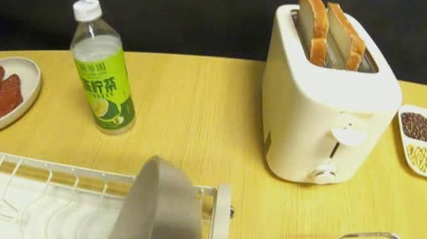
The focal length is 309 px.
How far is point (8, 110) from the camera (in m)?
0.43
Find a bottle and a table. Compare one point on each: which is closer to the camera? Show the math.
Bottle: at (101, 67), depth ≈ 32.4 cm
Table: at (211, 109), depth ≈ 45.9 cm
Compare the depths: 32.4 < 45.9
Answer: bottle
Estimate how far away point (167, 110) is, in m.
0.46
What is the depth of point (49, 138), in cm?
41.9
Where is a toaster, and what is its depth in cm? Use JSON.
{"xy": [325, 104], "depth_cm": 25.3}
